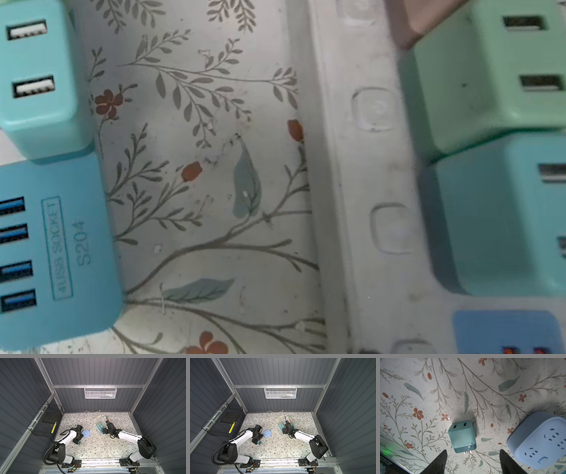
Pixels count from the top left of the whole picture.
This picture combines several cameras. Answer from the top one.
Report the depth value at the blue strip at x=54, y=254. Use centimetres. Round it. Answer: Maybe 16 cm.
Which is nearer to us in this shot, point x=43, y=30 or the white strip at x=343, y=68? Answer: That's point x=43, y=30.
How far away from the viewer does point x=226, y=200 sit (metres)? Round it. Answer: Somewhere near 0.21 m.
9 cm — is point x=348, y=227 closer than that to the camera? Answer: No.
